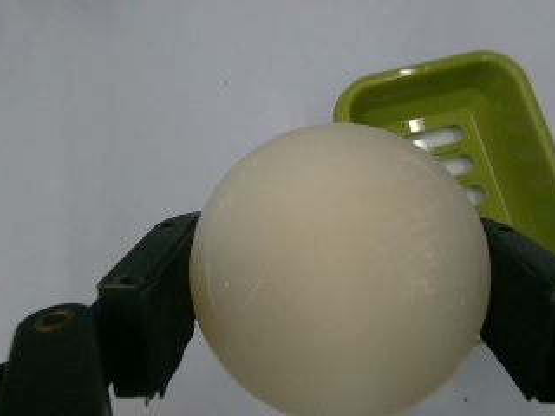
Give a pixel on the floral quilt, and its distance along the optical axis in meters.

No floral quilt in view, so I can't say.

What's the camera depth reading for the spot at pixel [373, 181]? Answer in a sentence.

In this image, the depth of the spot at pixel [373, 181] is roughly 0.073 m.

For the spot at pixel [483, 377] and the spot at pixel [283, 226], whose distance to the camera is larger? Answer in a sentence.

Comparing the spot at pixel [283, 226] and the spot at pixel [483, 377], the more distant object is the spot at pixel [483, 377].

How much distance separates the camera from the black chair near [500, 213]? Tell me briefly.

I can't find the black chair in this picture.

